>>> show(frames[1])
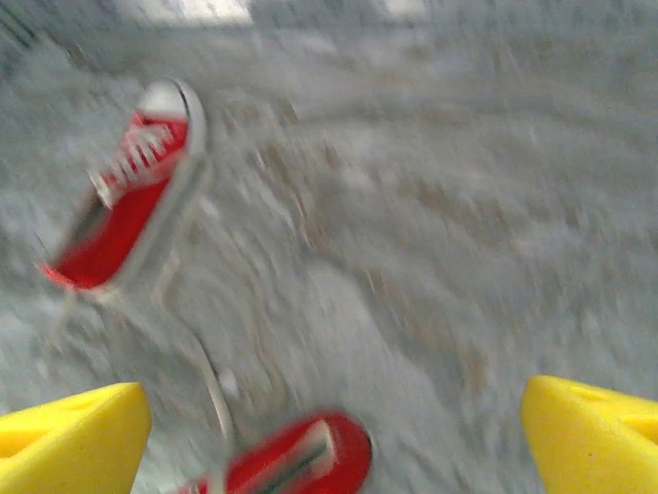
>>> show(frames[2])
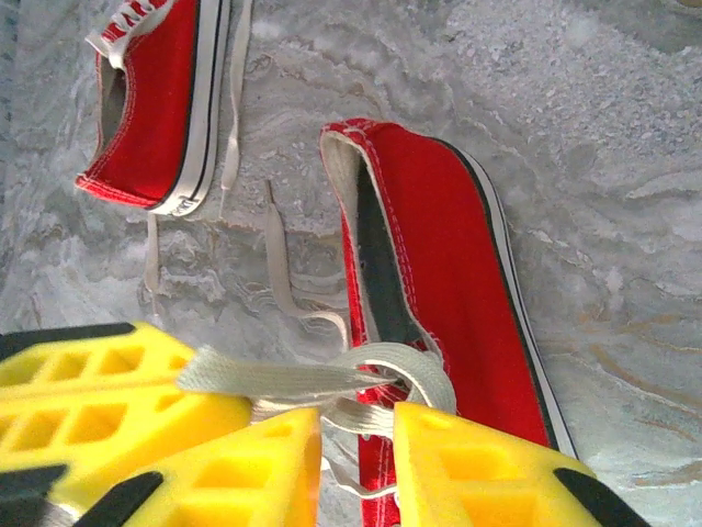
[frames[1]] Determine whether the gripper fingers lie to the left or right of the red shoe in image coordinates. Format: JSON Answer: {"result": "right"}
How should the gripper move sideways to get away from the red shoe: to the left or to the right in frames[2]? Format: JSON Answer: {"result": "right"}
